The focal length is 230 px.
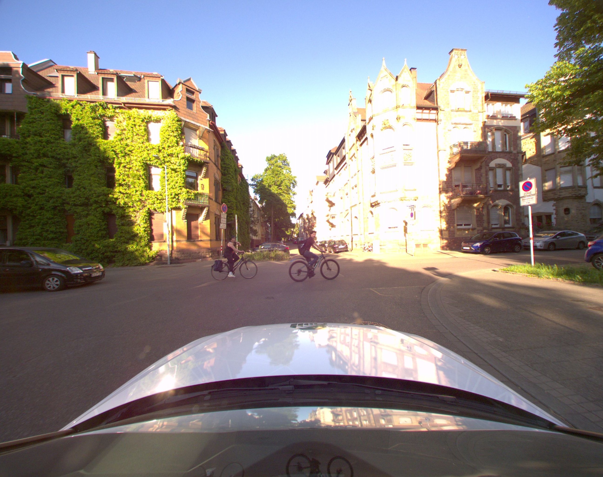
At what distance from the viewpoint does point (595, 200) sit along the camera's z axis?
22224 millimetres

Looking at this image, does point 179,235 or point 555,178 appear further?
point 555,178

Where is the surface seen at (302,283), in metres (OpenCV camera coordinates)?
(-0.12, 1.54, 7.57)

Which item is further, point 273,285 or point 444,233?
point 444,233

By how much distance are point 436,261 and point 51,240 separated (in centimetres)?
2427

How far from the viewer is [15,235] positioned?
15296 mm

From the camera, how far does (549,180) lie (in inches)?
913

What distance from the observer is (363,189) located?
2438 centimetres

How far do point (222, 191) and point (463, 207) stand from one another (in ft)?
74.6

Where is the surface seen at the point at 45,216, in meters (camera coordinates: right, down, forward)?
(-17.30, -1.39, 15.00)

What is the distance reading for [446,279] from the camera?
7.78m

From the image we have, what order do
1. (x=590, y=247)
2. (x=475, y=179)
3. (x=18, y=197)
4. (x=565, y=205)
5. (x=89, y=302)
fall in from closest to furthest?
(x=89, y=302) < (x=590, y=247) < (x=18, y=197) < (x=475, y=179) < (x=565, y=205)

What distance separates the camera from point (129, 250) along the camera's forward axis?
1585cm

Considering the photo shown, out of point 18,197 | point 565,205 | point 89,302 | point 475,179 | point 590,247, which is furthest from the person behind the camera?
point 565,205

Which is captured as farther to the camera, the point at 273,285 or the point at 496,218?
the point at 496,218

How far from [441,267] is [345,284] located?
5660 mm

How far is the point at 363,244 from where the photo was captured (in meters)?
24.4

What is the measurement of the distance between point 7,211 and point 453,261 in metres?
27.6

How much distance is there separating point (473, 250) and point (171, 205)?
22.2 m

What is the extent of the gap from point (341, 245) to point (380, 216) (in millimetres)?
5389

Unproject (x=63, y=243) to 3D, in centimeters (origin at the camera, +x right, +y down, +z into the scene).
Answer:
(-1665, 46, 1553)

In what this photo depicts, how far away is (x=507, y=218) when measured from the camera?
71.0 feet

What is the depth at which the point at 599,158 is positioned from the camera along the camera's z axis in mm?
11352
